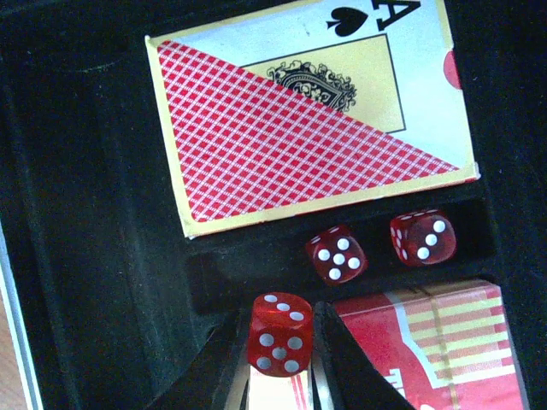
Prompt: What depth would a depth sensor at the camera report for pixel (108, 171)?
Response: Approx. 12.5 cm

Prompt: If I'm looking through this camera, how far away is pixel (408, 196)?
Response: Approx. 10.6 cm

Prompt: Range to pixel (248, 93)?
Response: Approx. 9.9 cm

Prompt: Estimate the distance from the camera to pixel (421, 55).
Response: Approx. 9.6 cm

Prompt: Are the camera and pixel (206, 310) less than 30 cm apart? Reply YES or NO.
Response: YES

Prompt: Estimate depth: pixel (417, 359).
Response: Approx. 9.9 cm

Prompt: i need the depth for pixel (343, 134)
Response: Approx. 9.7 cm

